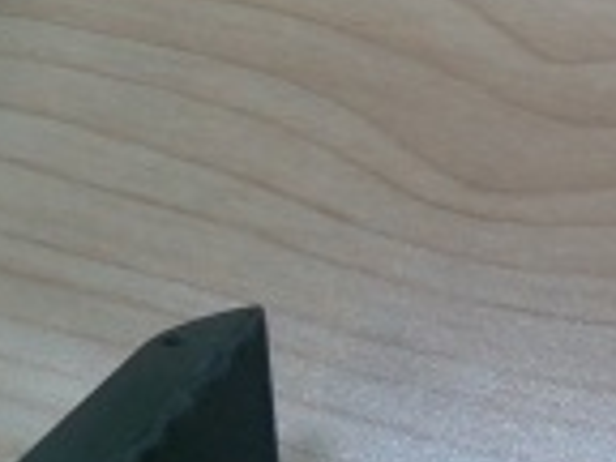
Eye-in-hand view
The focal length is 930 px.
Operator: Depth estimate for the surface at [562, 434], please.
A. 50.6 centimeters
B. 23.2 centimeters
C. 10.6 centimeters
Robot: C
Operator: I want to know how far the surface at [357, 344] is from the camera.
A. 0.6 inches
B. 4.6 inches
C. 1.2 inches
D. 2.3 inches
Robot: B
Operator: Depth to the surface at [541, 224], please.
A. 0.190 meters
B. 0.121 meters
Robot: B
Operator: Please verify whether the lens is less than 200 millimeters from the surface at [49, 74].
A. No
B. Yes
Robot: B
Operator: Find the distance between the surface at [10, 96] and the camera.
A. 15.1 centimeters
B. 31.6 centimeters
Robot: A
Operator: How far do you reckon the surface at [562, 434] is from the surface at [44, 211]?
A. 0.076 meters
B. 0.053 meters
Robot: A
